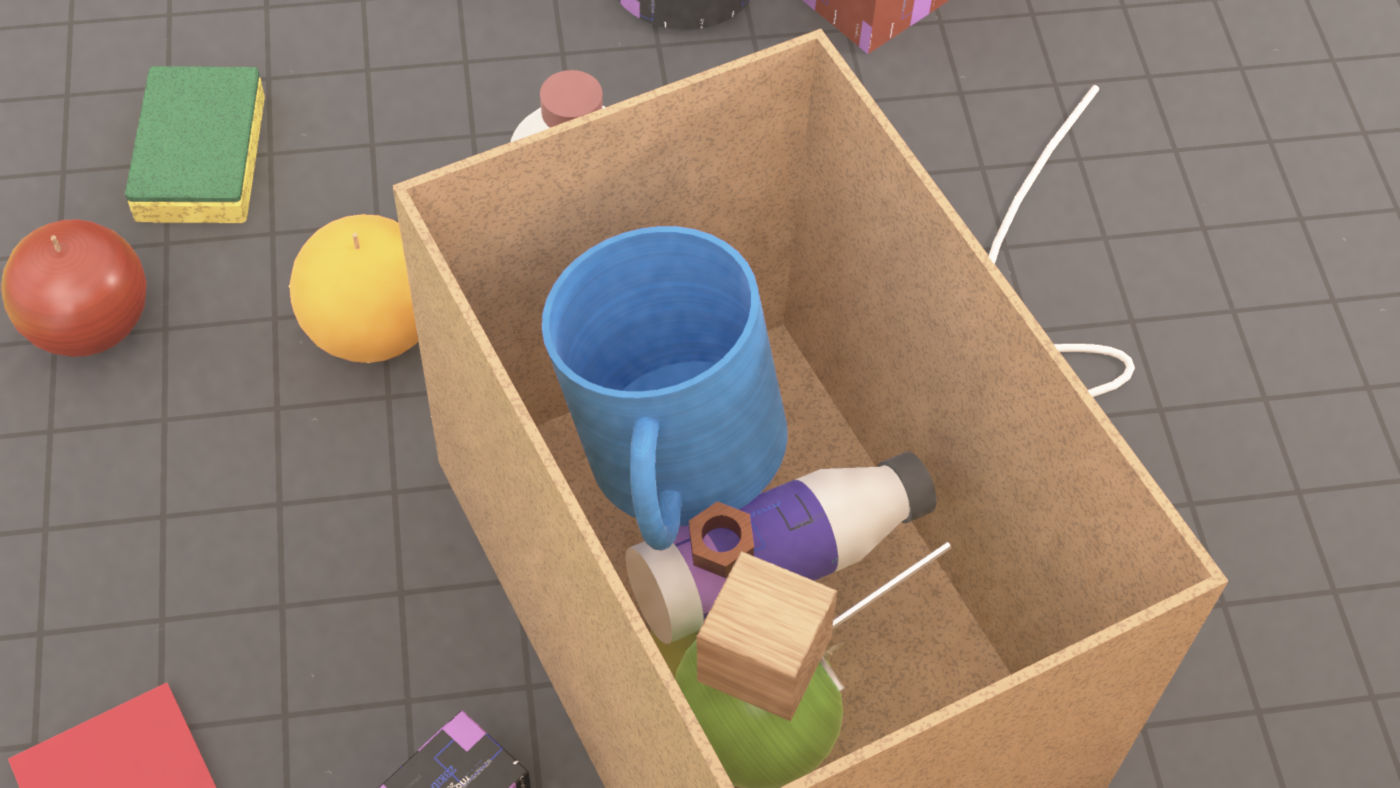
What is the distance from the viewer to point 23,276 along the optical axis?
0.929m

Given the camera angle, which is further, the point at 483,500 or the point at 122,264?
the point at 122,264

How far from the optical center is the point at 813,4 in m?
1.122

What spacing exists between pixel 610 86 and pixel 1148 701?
1.651ft

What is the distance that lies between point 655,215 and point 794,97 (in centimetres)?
8.3

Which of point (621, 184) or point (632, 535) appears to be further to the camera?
point (632, 535)

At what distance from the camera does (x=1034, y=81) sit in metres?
1.100

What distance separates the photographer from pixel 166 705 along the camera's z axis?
2.844ft

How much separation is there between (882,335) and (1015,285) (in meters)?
0.170

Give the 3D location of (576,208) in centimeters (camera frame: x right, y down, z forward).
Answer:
(-5.4, -8.2, 82.8)

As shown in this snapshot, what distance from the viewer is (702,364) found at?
2.804ft

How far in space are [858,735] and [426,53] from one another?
0.482m

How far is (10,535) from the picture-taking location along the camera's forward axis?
3.013 ft

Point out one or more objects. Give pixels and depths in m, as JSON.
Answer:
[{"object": "nut", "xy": [716, 521], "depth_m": 0.792}, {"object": "hex key", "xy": [872, 597], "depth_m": 0.779}]

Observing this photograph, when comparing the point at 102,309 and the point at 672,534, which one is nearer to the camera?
the point at 672,534

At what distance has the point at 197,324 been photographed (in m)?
0.989

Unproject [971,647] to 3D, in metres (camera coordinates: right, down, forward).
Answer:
(0.130, 0.121, 0.898)

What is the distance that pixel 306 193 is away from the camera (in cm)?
103.8
